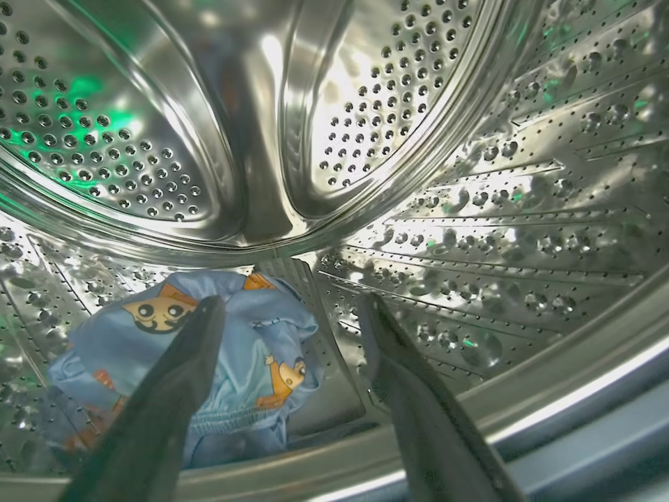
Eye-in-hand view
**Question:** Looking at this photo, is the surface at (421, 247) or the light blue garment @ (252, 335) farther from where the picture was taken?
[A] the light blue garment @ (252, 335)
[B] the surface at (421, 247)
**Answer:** [B] the surface at (421, 247)

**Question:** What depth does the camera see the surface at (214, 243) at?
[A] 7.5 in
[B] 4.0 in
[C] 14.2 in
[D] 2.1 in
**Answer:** [C] 14.2 in

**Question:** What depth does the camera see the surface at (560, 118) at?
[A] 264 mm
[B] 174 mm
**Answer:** [A] 264 mm

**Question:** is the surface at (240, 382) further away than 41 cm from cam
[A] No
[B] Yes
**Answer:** [A] No

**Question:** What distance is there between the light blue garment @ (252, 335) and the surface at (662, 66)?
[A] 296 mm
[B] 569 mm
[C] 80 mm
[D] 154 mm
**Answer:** [A] 296 mm

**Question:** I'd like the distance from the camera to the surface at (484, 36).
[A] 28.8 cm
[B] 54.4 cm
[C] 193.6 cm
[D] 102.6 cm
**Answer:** [A] 28.8 cm

